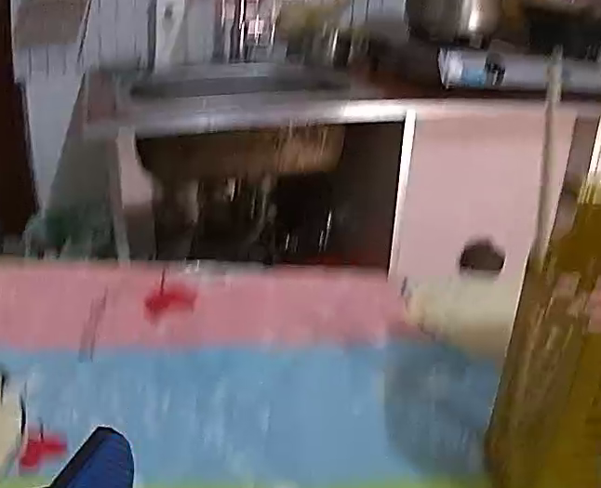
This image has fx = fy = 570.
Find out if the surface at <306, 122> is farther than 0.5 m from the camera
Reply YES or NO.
YES.
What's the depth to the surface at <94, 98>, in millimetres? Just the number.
1087
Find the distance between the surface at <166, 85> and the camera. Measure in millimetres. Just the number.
1183
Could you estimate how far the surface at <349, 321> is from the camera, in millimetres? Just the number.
406
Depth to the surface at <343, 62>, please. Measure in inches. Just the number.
57.4
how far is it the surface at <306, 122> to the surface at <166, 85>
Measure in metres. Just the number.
0.322
